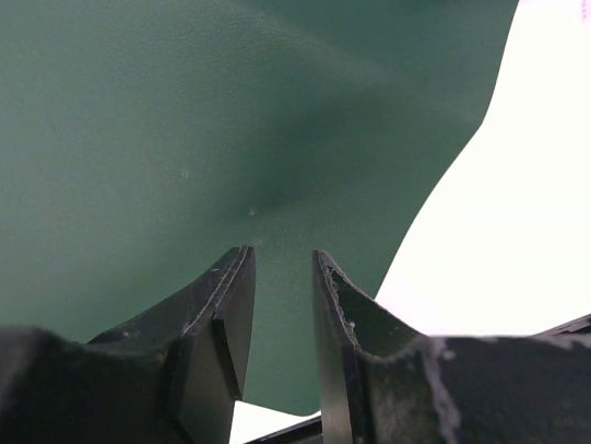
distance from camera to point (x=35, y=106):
23 centimeters
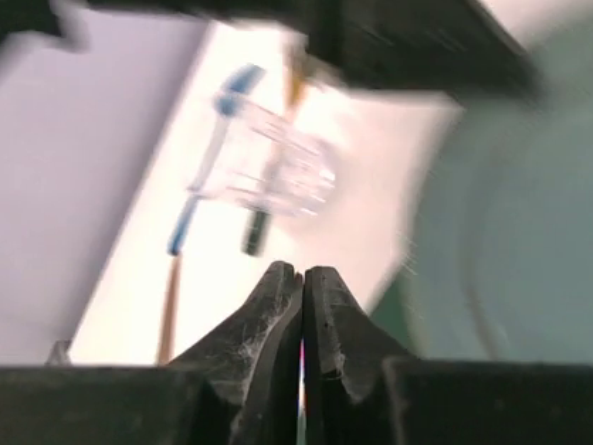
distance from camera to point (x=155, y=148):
72 centimeters
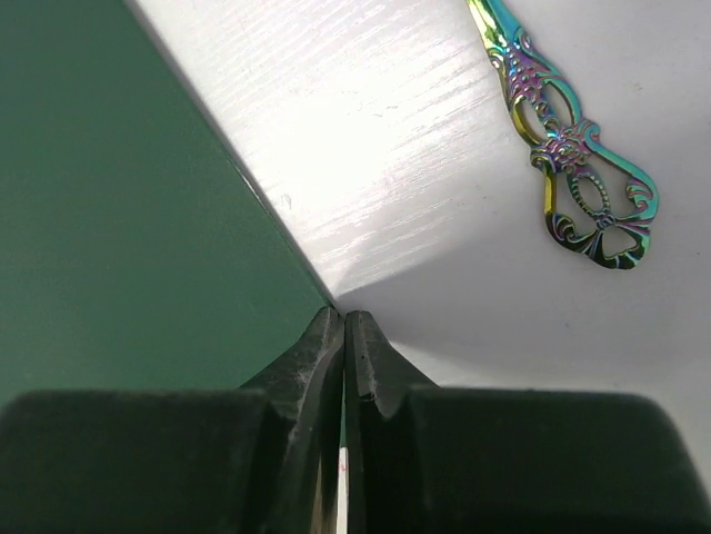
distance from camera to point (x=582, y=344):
13 centimeters
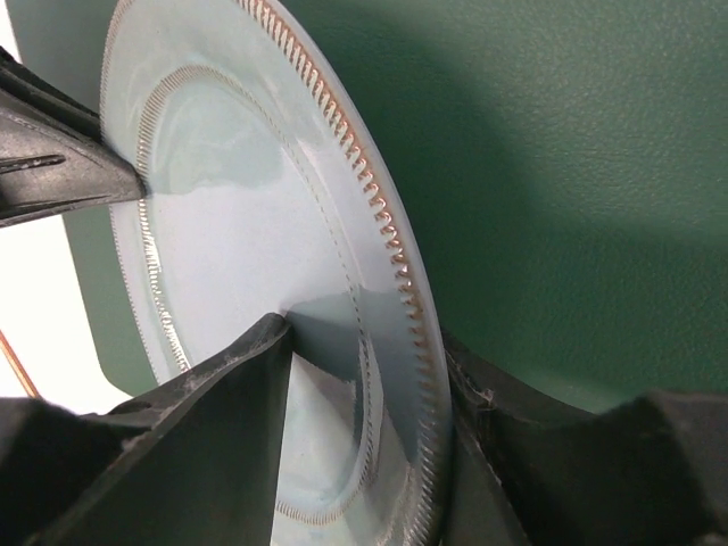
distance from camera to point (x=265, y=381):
10 centimeters
